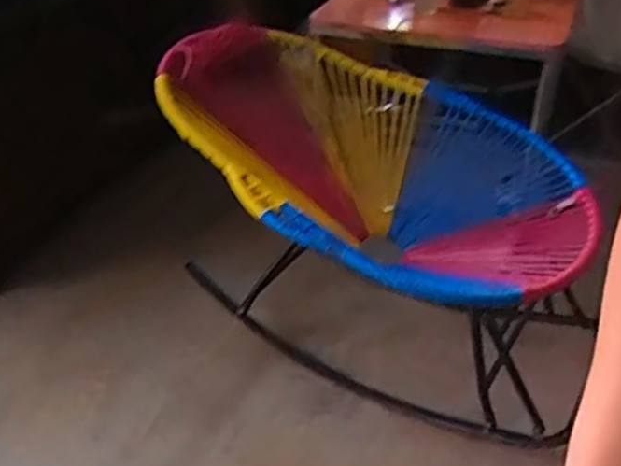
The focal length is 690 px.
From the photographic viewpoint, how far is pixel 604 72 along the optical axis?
7.382ft

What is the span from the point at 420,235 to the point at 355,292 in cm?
25.7

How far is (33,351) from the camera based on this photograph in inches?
65.14

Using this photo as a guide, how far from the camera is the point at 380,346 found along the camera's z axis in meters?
1.764

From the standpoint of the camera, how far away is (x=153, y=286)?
2016mm

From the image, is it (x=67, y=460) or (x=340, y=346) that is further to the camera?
(x=340, y=346)

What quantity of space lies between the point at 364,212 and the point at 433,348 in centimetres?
39.0

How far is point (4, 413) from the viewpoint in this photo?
1.515 m

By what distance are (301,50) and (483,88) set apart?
55.6cm

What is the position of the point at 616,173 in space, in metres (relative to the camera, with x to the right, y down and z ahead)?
(0.967, -0.189, 2.239)

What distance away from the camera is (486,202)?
1644mm

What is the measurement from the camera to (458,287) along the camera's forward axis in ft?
4.634

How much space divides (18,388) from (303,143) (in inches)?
37.10

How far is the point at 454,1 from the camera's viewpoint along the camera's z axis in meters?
1.953

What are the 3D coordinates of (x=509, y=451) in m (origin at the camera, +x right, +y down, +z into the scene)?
(0.393, 0.433, 1.384)

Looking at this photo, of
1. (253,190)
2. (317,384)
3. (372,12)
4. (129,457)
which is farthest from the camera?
(372,12)

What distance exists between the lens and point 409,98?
175.9 centimetres

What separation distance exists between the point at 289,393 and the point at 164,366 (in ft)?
1.070

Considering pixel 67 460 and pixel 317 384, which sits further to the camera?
pixel 317 384

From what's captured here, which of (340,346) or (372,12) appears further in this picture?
(372,12)

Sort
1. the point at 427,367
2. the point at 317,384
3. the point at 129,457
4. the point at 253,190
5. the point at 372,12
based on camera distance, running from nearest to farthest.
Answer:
1. the point at 253,190
2. the point at 129,457
3. the point at 317,384
4. the point at 427,367
5. the point at 372,12

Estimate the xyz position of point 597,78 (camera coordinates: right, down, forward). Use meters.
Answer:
(0.910, -0.490, 2.249)

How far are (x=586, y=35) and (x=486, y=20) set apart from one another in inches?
15.88
